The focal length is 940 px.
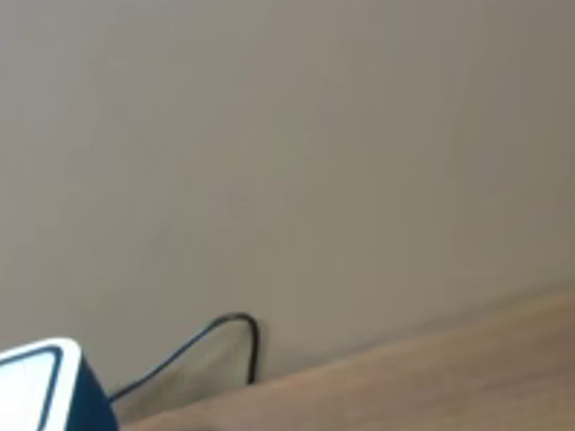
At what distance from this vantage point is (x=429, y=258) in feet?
2.045

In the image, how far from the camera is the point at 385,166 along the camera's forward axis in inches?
23.91

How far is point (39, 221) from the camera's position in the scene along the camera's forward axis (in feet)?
2.110

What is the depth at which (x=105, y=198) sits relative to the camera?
0.633 m

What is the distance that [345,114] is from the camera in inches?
23.58

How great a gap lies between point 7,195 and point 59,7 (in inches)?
4.87

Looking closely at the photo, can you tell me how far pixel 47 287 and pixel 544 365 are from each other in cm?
33.3

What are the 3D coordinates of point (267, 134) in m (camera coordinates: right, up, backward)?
(-0.010, 0.049, -0.609)

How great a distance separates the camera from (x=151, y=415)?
2.195 feet

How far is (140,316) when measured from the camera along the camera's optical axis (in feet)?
2.157

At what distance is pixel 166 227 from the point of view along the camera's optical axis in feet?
2.086

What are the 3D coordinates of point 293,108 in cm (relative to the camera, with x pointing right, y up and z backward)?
(0.6, 6.5, -60.1)

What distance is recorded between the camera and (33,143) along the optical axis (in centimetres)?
62.6

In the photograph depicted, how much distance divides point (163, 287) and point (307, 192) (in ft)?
0.388

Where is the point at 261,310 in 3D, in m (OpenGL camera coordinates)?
(-0.016, -0.065, -0.648)
